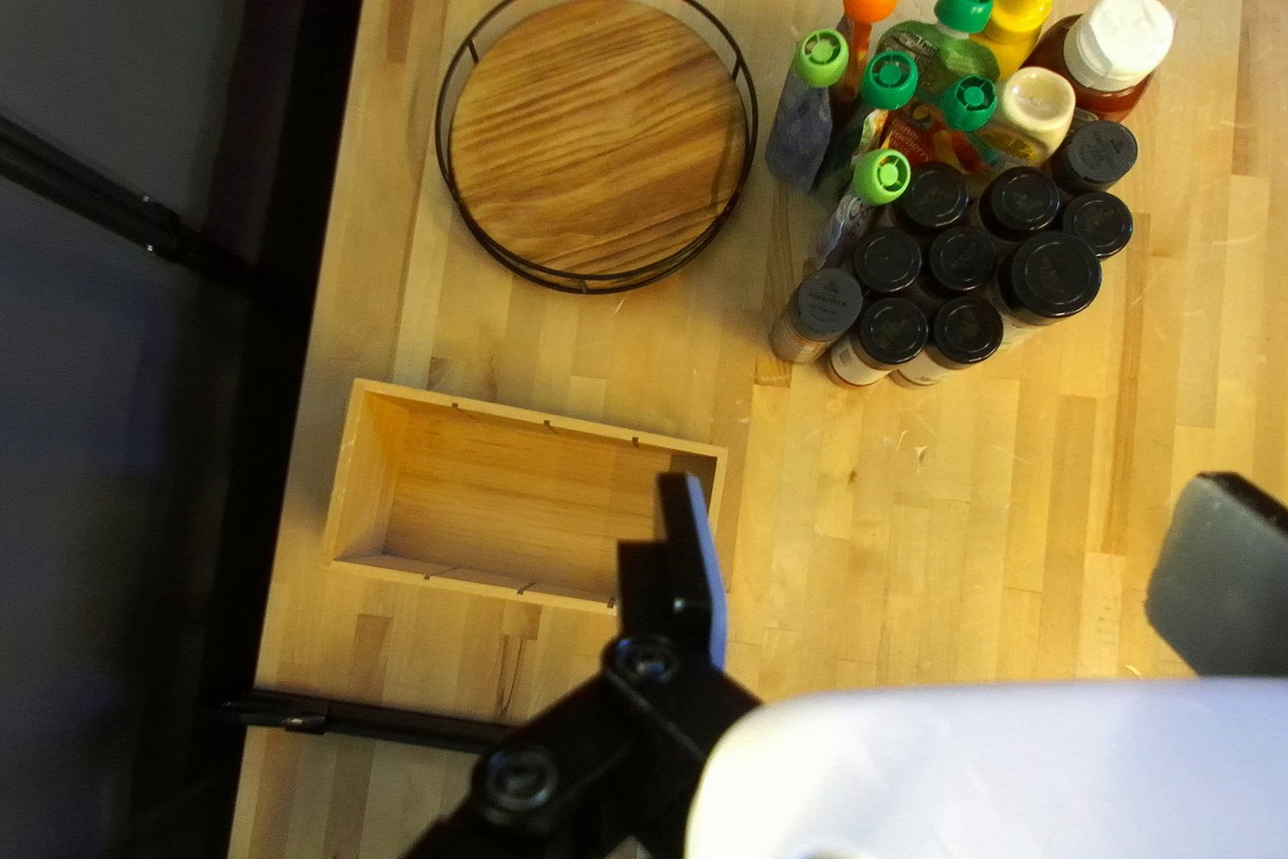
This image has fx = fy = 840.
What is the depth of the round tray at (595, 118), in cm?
65.2
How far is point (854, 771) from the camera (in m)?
0.07
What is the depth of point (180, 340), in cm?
75.4
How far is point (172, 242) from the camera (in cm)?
72.3
